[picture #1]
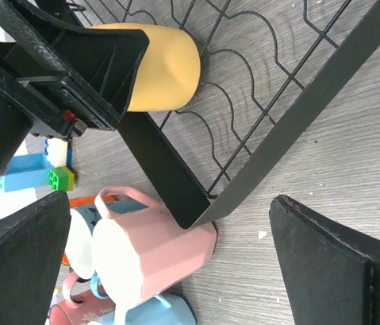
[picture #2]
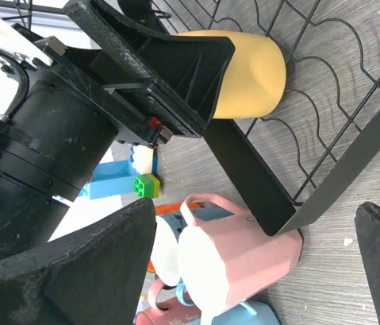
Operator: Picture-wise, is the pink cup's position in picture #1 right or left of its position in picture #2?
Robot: left
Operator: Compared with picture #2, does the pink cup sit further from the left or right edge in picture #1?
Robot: right
